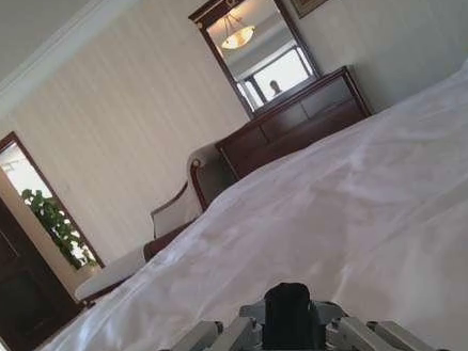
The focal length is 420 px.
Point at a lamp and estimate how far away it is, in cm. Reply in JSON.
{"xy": [238, 38], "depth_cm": 342.7}
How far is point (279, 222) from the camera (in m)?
0.67
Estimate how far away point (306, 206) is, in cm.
67.4
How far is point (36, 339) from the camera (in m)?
4.60
